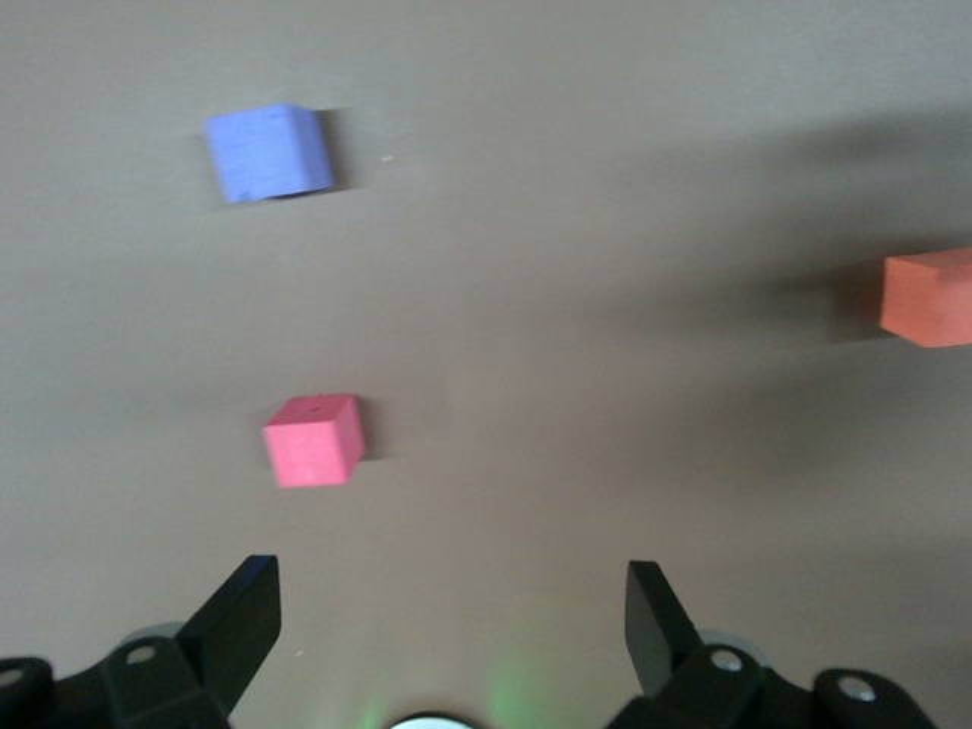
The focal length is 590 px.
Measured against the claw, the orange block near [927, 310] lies right.
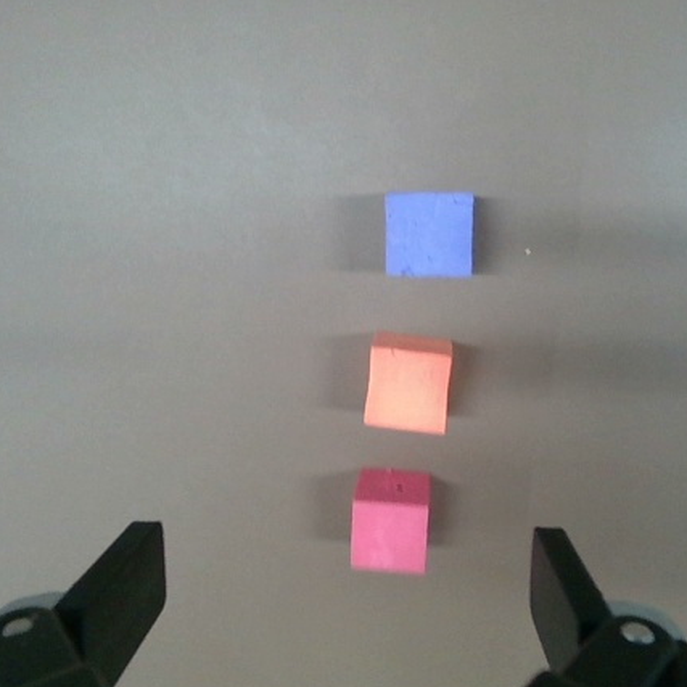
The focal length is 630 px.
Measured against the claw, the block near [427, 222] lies right.
